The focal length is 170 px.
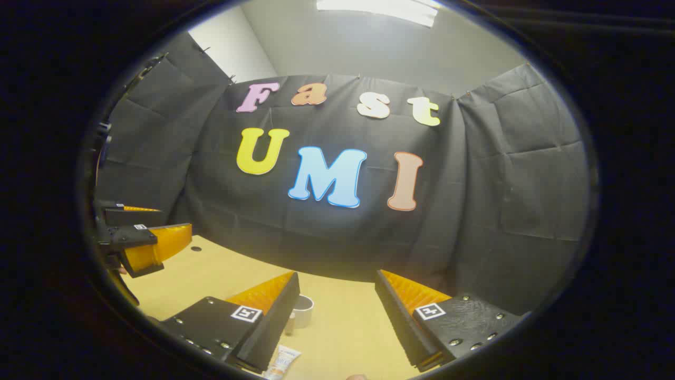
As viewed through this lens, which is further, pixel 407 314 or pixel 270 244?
pixel 270 244

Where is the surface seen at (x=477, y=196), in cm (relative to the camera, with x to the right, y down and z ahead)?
(74.8, 0.8, 68.6)

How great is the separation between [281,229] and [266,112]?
85.1 cm

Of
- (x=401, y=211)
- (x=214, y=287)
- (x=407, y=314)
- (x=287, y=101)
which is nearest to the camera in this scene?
(x=407, y=314)

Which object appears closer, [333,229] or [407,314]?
[407,314]

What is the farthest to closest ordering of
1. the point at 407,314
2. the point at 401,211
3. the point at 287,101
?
the point at 287,101, the point at 401,211, the point at 407,314

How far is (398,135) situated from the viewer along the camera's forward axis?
84.7 centimetres

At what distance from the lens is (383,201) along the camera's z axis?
788mm

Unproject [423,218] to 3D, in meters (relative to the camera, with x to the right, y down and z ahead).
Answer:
(0.422, 0.136, 0.760)

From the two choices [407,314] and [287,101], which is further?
[287,101]

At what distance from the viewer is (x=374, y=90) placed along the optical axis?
3.051ft

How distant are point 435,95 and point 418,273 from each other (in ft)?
4.391

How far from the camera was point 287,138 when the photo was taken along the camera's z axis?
89.8cm

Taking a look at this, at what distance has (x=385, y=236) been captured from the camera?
77.1 cm

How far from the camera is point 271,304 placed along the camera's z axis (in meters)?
0.080

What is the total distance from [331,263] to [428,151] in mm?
849

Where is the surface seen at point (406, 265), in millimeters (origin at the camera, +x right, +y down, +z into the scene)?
(344, 404, 740)

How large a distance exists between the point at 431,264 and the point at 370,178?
1.988ft

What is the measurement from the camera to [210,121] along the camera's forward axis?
2.981 ft

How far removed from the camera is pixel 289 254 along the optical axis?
0.796 metres

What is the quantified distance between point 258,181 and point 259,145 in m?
0.262

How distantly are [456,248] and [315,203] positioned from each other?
2.638 feet

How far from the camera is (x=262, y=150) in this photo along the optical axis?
35.42 inches
